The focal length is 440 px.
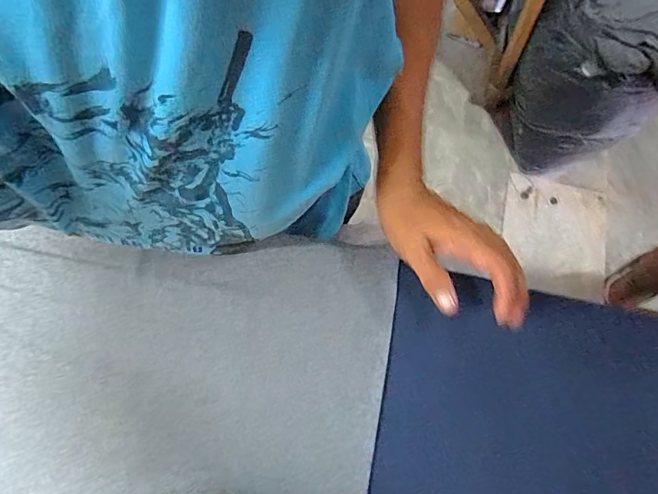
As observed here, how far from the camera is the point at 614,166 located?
1.379 m

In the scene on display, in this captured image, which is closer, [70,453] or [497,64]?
[70,453]

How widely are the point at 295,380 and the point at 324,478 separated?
0.071 m

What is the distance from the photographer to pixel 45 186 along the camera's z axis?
253mm

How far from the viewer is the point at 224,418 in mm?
361

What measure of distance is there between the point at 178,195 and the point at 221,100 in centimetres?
8.4

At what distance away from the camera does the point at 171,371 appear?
1.220 feet

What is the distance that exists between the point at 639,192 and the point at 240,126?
1521mm

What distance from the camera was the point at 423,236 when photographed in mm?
325

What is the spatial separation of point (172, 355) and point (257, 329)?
0.071 meters

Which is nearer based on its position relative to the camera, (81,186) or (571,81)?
(81,186)

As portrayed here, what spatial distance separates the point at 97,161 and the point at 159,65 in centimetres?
8.8

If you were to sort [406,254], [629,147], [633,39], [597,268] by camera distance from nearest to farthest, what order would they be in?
[406,254], [633,39], [597,268], [629,147]

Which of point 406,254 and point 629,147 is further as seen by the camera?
point 629,147

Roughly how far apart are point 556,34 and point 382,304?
3.519ft

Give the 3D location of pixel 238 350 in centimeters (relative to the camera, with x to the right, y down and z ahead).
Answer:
(-7.3, 8.2, 37.3)

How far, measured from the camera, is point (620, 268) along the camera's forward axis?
48.39 inches

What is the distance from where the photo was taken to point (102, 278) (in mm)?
390

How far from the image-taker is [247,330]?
0.377 m

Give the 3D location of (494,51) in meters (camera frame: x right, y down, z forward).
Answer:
(0.547, -0.645, 1.346)

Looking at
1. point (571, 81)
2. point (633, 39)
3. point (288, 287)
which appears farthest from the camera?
point (571, 81)

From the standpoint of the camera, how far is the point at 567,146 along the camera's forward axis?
119.7 cm

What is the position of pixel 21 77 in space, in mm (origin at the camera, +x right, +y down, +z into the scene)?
(-122, -68, 172)
